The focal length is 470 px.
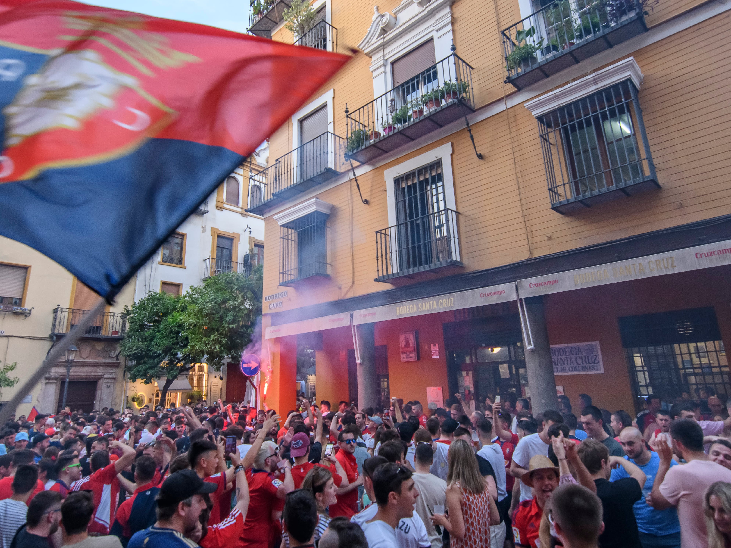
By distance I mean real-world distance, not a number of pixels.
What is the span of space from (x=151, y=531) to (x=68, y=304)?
22888 mm

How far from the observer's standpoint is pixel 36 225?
2507 mm

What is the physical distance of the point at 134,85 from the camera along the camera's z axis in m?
2.78

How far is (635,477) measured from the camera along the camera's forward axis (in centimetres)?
381

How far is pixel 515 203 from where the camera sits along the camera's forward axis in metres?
10.2

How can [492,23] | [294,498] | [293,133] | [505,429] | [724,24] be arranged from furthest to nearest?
[293,133] → [492,23] → [724,24] → [505,429] → [294,498]

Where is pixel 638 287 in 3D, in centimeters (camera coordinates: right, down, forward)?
(574, 28, 981)

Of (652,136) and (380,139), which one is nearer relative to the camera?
(652,136)

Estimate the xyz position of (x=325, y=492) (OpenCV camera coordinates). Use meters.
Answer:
(-0.32, 1.76, 3.80)

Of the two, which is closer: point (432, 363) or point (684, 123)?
point (684, 123)

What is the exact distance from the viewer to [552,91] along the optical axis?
9.45 metres

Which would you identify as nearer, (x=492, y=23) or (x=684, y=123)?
(x=684, y=123)

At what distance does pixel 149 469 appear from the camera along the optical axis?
13.6 feet

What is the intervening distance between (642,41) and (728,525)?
918 cm

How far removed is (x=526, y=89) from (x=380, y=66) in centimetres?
491

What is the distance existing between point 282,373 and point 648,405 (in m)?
10.4

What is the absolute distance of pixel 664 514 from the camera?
355 centimetres

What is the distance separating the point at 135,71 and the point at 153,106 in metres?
0.25

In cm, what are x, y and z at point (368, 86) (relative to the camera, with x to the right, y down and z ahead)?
(9, -557, 1398)

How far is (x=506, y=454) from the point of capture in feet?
19.7

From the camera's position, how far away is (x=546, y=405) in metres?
9.16

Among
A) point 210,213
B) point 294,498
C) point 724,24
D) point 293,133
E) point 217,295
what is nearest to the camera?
point 294,498

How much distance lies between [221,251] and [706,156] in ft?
80.1
